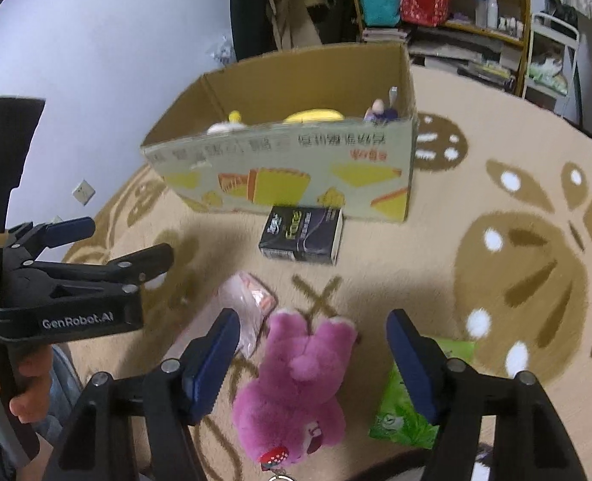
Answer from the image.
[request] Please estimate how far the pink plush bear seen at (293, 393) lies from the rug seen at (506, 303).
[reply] roughly 17.7 centimeters
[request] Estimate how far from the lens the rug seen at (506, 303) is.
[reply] roughly 15.8 centimeters
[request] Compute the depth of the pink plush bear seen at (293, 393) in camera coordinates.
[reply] roughly 14.1 centimeters
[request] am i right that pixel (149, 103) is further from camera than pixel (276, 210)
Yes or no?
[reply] yes
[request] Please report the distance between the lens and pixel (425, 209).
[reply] roughly 22.3 centimeters
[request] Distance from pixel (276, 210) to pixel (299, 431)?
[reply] roughly 18.3 centimeters
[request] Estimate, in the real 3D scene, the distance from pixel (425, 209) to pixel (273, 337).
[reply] roughly 17.4 centimeters
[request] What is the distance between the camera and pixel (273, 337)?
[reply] roughly 17.8 centimeters
